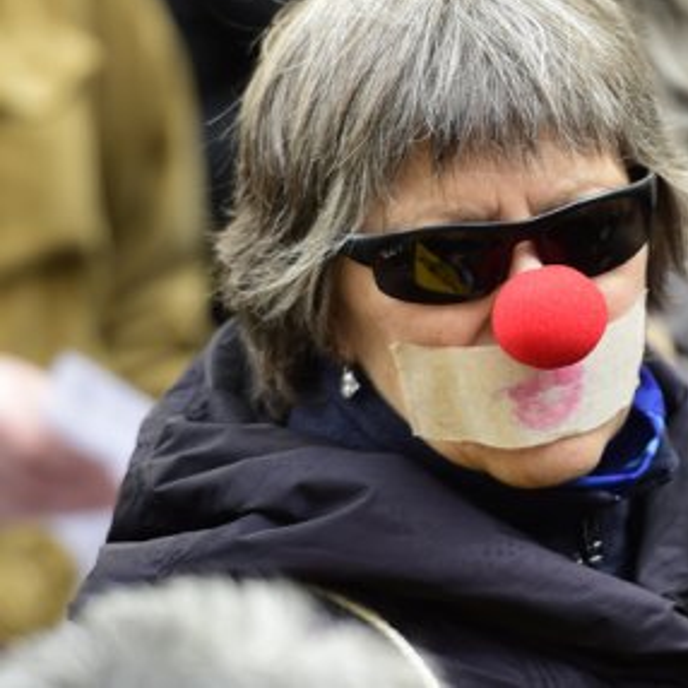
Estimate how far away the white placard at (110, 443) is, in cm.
579.3
